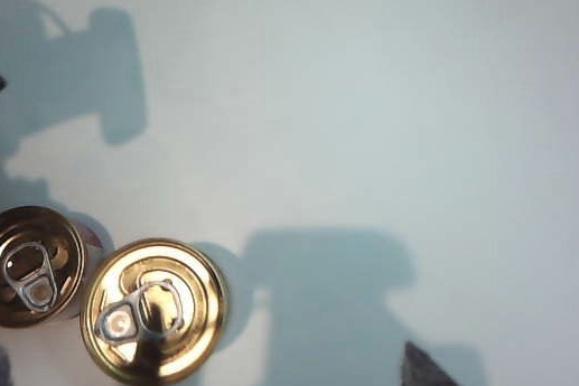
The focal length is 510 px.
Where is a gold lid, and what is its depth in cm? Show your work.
Location: (156, 299)
Edge pixels: (91, 282), (216, 344)
Apparent span = sqrt((216 - 91)^2 + (344 - 282)^2) = 140 px
Real span ≈ 5.2 cm
Distance from the camera = focal length * real span / apparent span = 510 * 5.2 / 140 = 18.9 cm
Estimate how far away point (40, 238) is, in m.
0.233
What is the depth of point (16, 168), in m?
0.277
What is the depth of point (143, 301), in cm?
19.1
